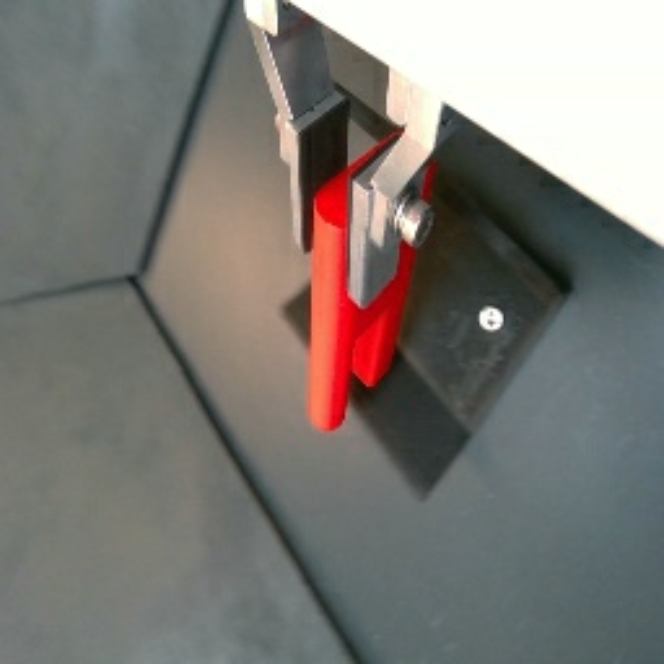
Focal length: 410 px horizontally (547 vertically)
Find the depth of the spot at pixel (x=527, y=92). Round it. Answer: Depth: 6 centimeters.
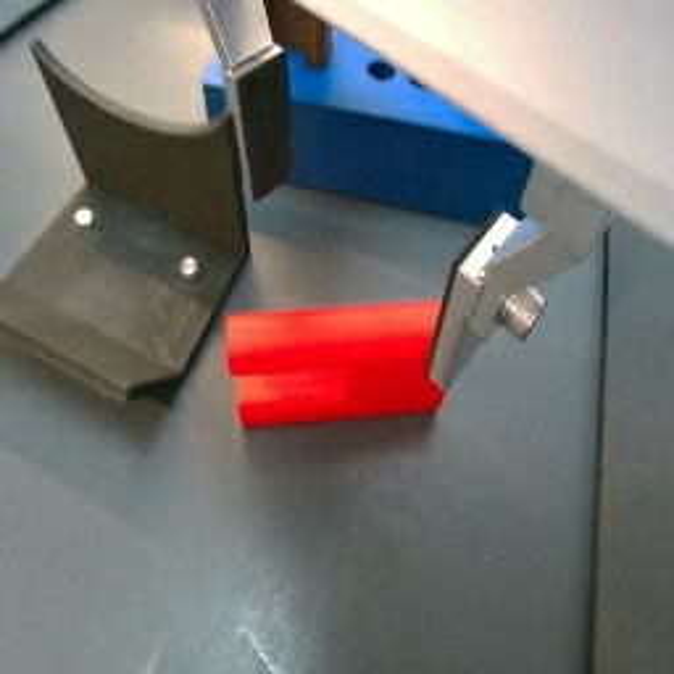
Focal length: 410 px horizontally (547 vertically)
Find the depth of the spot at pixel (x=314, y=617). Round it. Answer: Depth: 17 centimeters.
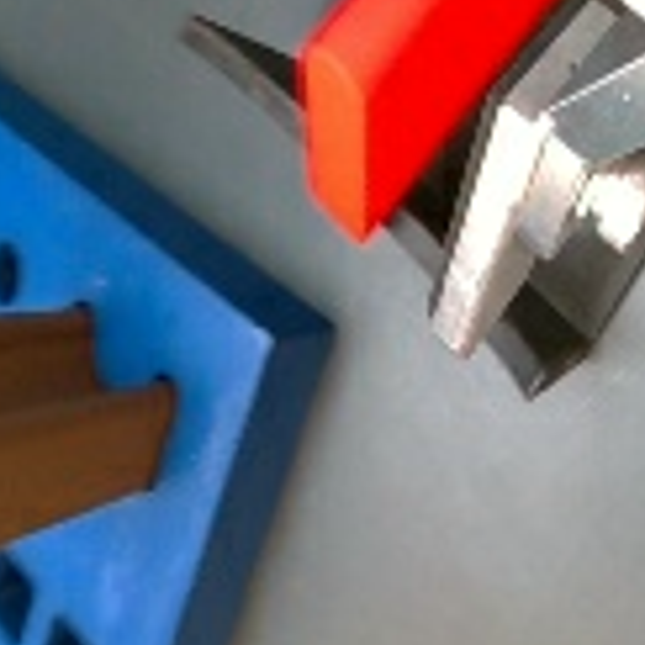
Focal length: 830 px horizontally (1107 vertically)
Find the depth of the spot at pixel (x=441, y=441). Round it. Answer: Depth: 28 centimeters.
